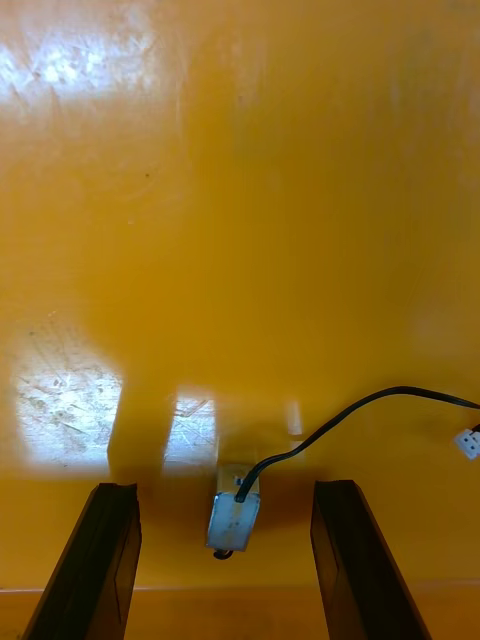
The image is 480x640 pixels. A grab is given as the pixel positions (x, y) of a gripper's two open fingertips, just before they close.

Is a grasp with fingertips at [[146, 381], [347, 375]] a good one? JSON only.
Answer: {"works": false, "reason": "misses"}

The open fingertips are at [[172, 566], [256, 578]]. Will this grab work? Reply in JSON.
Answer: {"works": false, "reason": "misses"}

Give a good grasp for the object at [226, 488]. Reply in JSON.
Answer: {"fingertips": [[168, 483], [298, 501]]}

